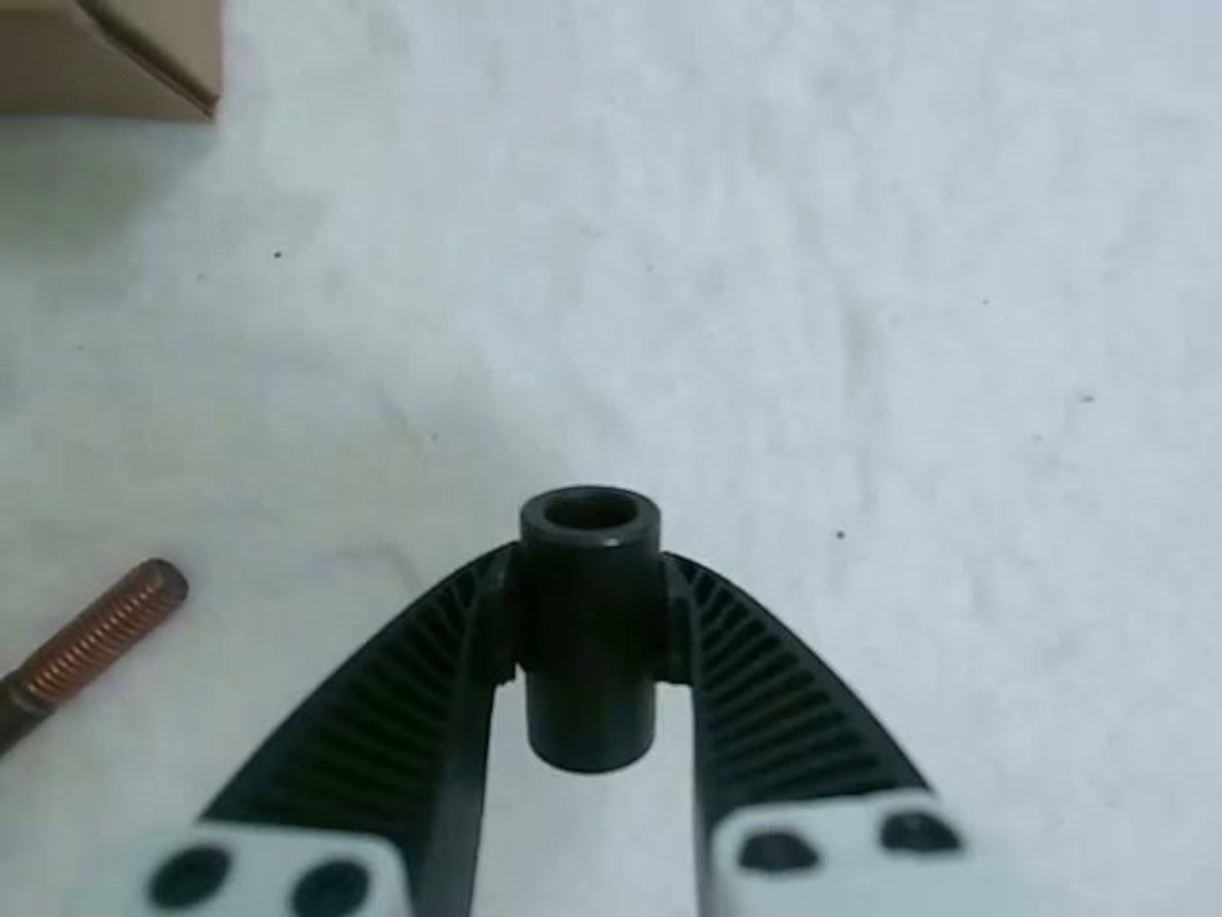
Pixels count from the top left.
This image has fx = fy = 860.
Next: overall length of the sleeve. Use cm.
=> 4.1 centimetres
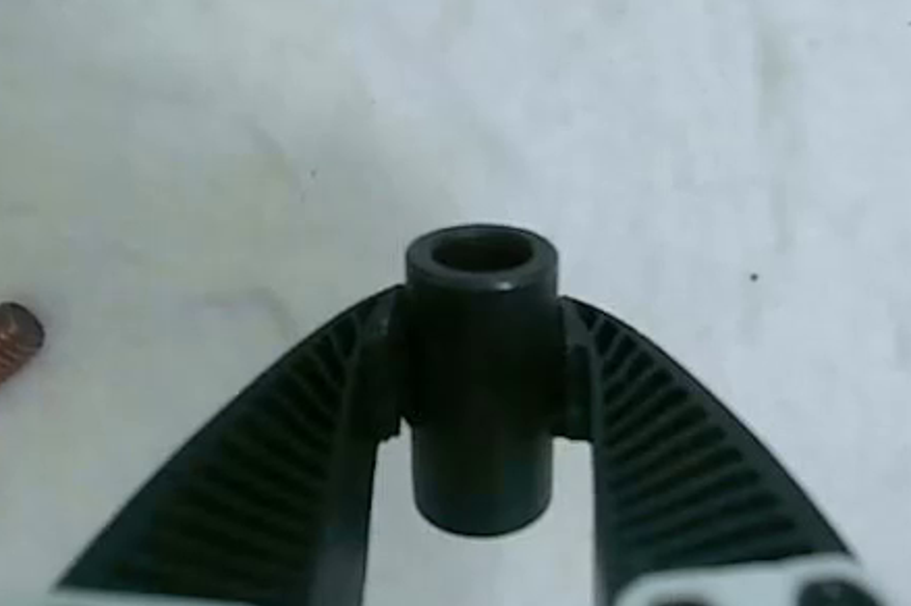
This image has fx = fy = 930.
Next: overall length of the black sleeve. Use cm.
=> 4.1 centimetres
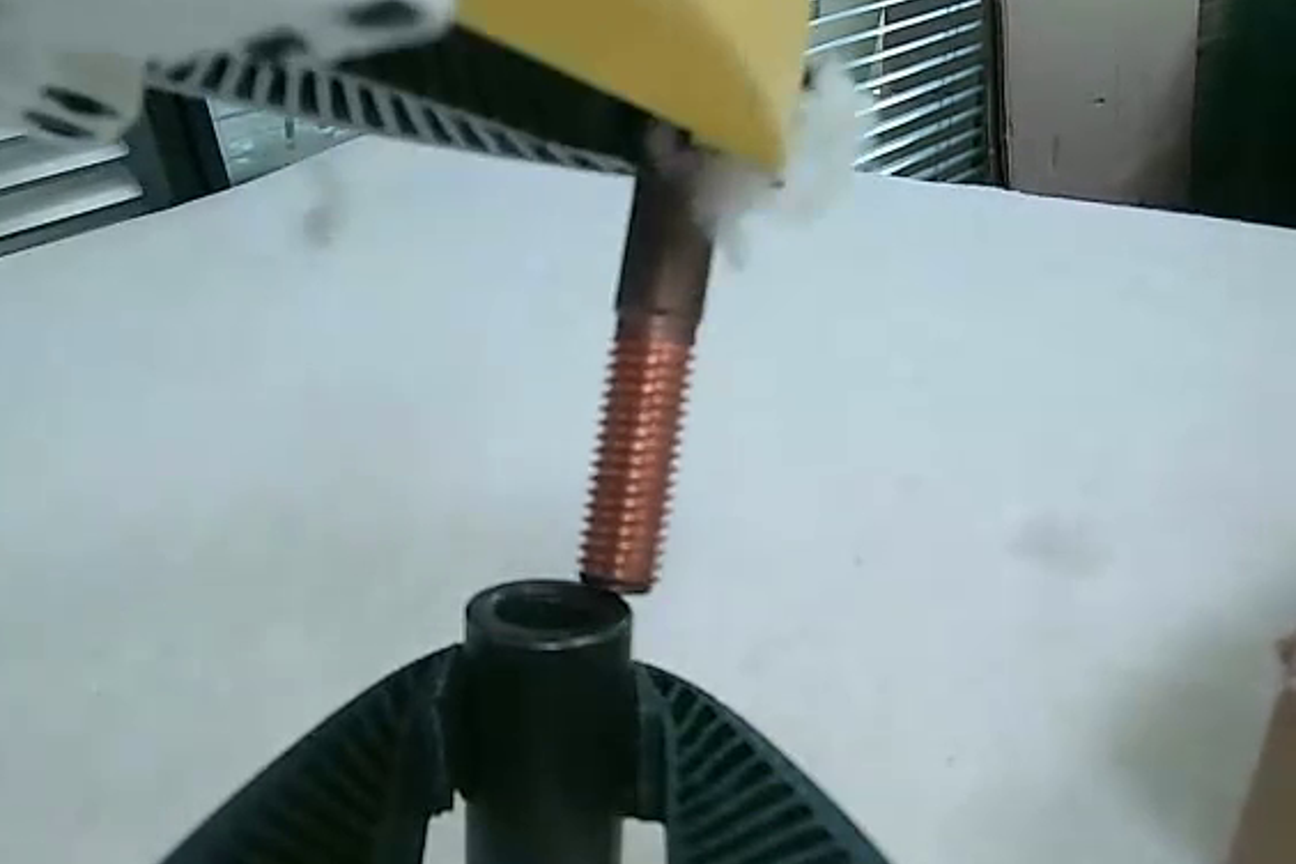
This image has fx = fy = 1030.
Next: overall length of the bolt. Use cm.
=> 4.5 centimetres
